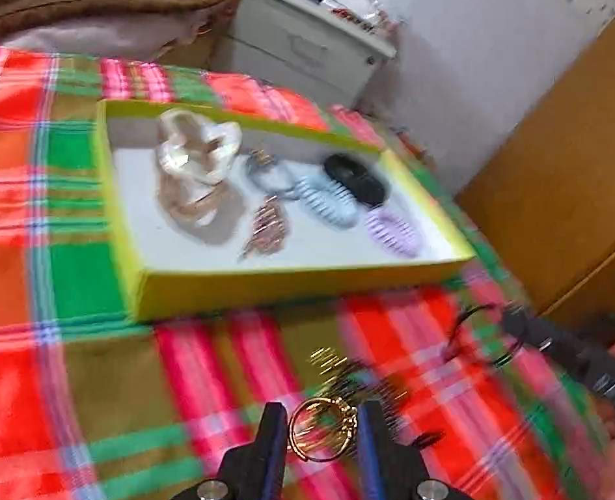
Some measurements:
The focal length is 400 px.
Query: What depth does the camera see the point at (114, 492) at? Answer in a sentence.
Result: Measured from the camera, the point at (114, 492) is 11 centimeters away.
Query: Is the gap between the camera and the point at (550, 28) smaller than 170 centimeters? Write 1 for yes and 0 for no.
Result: 1
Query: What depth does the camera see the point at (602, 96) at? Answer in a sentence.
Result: The distance between the lens and the point at (602, 96) is 93 centimeters.
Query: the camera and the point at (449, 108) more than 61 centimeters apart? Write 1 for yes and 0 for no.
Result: 1
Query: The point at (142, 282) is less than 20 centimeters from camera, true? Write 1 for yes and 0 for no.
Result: 1
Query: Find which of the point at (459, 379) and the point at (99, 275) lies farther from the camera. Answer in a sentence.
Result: Depth comparison of the point at (459, 379) and the point at (99, 275): the farther is the point at (459, 379).
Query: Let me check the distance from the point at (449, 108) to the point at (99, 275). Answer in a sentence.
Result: The Euclidean distance from the point at (449, 108) to the point at (99, 275) measures 148 centimeters.
